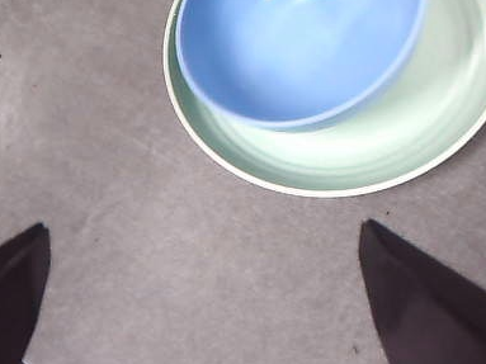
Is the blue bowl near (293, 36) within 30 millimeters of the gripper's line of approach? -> no
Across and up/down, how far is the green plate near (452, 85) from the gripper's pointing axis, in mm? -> right 139 millimeters / down 35 millimeters
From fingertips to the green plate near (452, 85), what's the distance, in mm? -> 246 millimeters
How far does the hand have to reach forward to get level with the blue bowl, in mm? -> 247 millimeters
